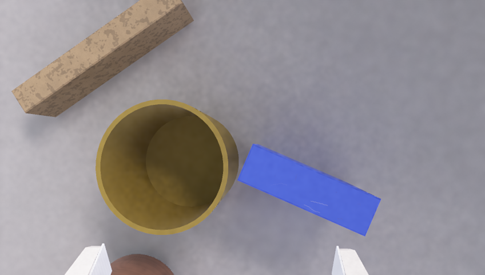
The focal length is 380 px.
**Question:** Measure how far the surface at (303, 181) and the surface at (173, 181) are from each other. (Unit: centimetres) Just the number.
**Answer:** 12.7

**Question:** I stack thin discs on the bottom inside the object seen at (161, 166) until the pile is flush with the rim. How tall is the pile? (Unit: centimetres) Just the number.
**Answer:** 7.7

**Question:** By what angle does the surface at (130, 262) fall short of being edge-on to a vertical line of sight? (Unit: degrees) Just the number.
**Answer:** 0

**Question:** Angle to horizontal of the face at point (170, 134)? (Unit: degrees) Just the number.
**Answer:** 0

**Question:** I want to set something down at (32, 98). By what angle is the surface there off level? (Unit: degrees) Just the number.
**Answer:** 0

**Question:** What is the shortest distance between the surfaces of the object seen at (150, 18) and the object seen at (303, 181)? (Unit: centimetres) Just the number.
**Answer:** 10.6

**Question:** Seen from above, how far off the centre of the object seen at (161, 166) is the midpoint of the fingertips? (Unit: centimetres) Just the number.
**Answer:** 5.1

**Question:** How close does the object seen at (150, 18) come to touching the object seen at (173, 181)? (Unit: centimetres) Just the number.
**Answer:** 5.0

